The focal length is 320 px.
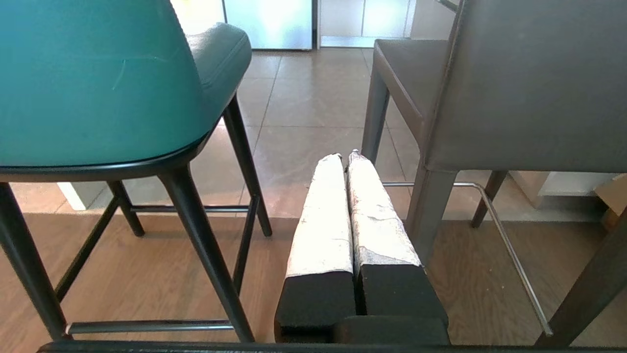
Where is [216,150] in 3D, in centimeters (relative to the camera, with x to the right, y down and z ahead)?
(-42.8, -13.2, 139.6)

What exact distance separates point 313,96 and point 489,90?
1.57 meters

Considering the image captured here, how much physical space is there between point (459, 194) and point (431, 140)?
35.82 inches

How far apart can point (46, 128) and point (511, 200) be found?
1.30 meters

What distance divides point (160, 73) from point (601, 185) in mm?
1222

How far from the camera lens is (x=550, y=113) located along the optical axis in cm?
35.5

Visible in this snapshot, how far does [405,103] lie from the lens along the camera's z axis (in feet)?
1.74

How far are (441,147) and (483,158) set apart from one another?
58 mm

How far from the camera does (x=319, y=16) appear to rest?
2246 millimetres

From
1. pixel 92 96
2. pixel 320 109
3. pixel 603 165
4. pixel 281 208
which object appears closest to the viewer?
pixel 92 96

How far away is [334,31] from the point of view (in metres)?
2.30

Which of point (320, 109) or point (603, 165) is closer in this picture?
point (603, 165)

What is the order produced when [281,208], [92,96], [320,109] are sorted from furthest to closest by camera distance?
[320,109]
[281,208]
[92,96]

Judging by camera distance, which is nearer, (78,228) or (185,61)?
(185,61)

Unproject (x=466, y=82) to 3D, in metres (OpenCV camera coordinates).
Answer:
(0.156, -0.101, 0.326)

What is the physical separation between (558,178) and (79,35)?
1271 millimetres

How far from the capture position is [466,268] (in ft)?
3.05

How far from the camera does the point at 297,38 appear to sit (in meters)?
2.25

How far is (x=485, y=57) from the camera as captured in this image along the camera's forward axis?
31.2 cm

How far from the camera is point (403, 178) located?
4.116ft

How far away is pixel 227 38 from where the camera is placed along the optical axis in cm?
53.5

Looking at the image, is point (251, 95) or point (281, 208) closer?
point (281, 208)

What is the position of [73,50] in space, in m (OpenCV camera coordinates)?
(-0.200, -0.108, 0.261)
